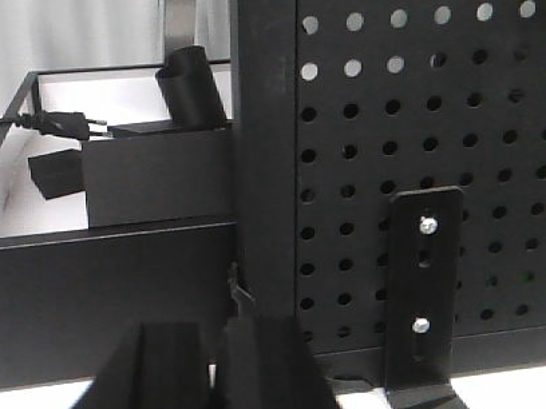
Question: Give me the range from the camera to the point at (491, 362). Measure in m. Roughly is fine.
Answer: 0.31 m.

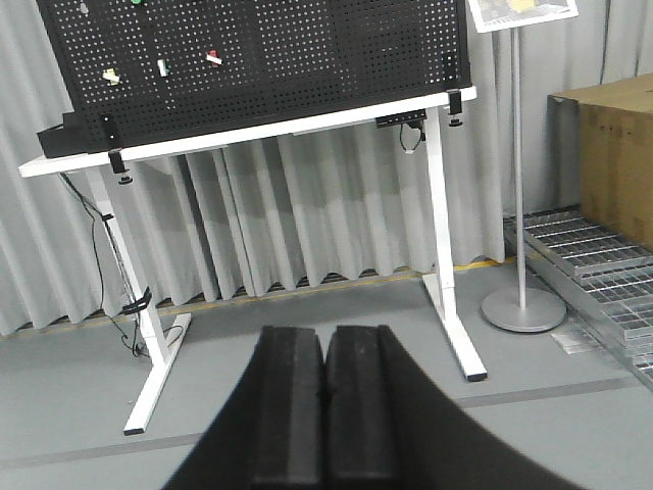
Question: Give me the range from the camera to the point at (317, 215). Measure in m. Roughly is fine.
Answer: 2.14 m.

